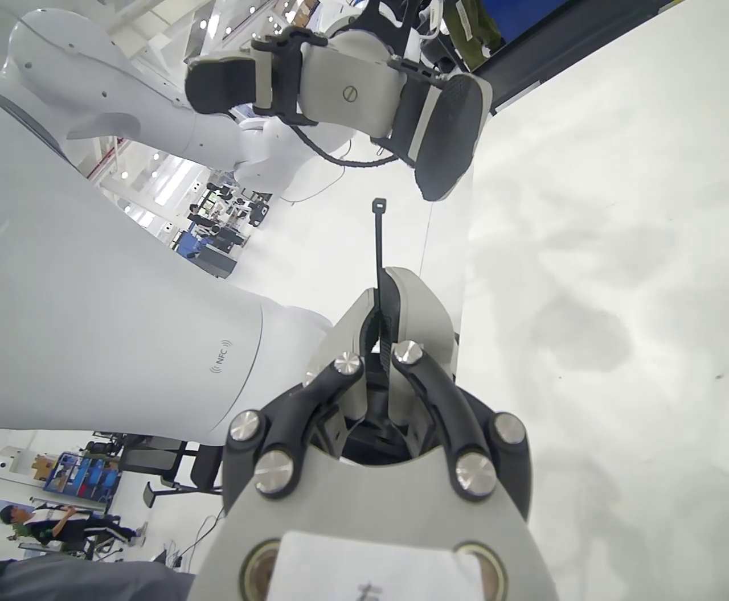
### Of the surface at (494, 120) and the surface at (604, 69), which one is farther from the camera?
surface at (494, 120)

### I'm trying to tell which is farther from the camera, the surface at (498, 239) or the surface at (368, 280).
surface at (368, 280)

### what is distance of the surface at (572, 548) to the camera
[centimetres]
15.6

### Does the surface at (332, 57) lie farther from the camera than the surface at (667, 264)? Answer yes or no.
No.

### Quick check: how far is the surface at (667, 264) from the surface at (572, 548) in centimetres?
20.7

